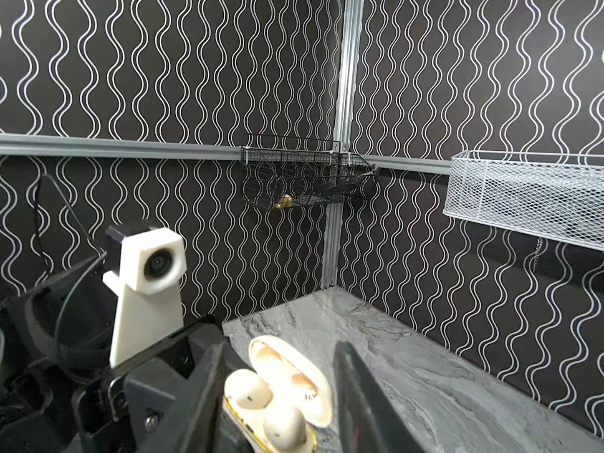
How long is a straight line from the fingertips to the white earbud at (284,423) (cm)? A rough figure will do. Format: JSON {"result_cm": 5}
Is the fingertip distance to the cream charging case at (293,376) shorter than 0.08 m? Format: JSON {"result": true}
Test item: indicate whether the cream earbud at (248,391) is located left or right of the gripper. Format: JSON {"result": "left"}
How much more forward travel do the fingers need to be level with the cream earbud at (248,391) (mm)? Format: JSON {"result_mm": 20}
